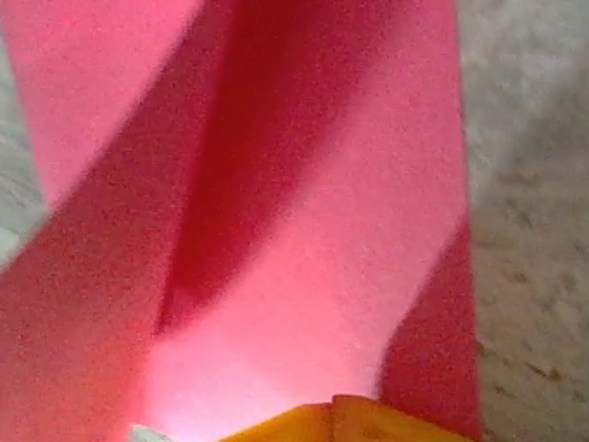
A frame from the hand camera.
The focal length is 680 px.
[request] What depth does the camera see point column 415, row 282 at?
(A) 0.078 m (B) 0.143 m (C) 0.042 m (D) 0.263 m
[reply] A
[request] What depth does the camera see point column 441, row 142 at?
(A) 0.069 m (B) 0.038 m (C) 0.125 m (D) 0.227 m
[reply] A
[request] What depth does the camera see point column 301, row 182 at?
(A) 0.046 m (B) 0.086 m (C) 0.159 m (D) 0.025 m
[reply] B
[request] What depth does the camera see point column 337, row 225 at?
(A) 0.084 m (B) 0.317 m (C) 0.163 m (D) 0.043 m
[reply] A
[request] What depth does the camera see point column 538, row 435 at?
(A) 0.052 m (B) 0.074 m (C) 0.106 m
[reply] B
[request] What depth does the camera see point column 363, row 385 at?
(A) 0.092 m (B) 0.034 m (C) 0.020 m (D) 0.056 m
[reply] A
